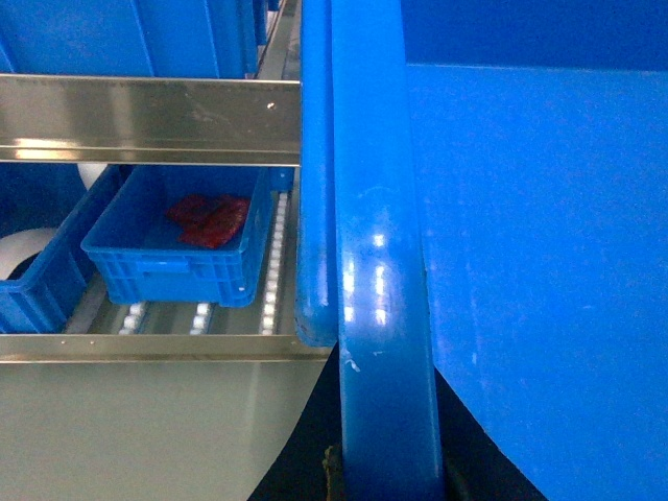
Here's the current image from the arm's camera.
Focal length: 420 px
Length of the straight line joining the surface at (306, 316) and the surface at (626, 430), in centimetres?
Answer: 22.0 cm
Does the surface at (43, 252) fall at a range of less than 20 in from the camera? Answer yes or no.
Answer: No
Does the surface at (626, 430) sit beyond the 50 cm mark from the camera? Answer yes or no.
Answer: No
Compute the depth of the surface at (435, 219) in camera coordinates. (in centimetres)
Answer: 25.4 cm
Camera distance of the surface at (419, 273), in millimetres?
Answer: 75 mm
